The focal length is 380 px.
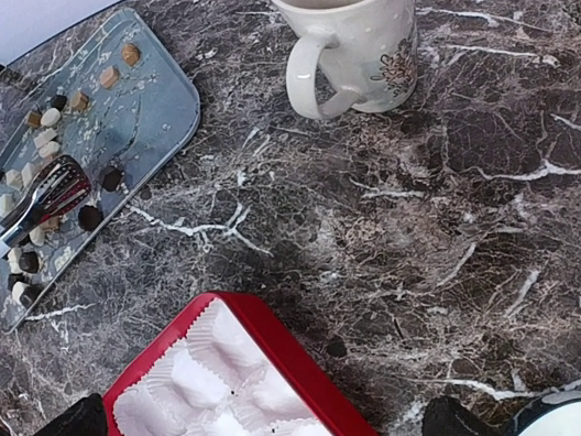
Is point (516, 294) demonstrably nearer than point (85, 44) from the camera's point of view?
Yes

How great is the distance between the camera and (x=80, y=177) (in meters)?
0.332

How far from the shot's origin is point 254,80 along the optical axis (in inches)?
14.16

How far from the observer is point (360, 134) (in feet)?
1.009

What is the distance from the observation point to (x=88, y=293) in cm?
38.0

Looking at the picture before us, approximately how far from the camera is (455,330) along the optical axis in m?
0.248

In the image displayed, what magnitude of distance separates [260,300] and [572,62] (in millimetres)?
345

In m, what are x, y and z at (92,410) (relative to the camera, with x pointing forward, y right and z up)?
(0.081, -0.051, -0.051)

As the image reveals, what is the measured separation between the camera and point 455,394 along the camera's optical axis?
23.6cm

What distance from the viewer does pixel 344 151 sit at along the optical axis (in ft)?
1.015

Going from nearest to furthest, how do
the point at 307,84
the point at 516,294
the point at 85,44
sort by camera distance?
the point at 307,84
the point at 516,294
the point at 85,44

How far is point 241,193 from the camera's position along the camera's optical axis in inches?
13.20

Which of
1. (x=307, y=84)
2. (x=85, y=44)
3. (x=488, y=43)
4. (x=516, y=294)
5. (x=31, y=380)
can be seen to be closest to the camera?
(x=307, y=84)

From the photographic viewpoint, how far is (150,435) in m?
0.288

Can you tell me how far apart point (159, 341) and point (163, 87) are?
0.282 meters

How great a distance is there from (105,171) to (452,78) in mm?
376

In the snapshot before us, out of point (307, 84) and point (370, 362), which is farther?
point (370, 362)

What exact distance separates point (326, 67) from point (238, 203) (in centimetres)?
14.5

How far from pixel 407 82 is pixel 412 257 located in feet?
0.440

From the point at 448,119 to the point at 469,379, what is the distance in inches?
7.88

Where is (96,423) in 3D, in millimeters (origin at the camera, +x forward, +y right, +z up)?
(81, -51, -55)

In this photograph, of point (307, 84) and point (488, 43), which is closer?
point (307, 84)

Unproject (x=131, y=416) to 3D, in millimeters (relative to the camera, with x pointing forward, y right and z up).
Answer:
(290, -144, -182)
